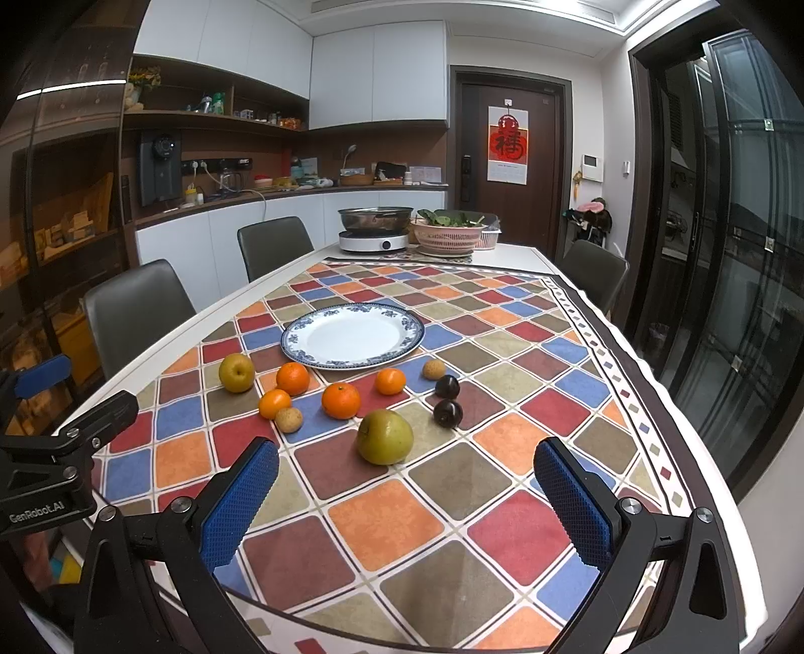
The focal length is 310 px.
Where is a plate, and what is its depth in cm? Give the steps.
Location: (358, 334)
Opposite edges: (282, 336), (423, 336)
Size in pixels = 423 - 282 = 141 px
Actual size ≈ 21.5 cm
Depth = focal length × actual size / size in pixels = 310 × 21.5 / 141 = 47.3 cm
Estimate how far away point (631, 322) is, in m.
1.71
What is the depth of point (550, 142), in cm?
192.4
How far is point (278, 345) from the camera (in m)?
0.45
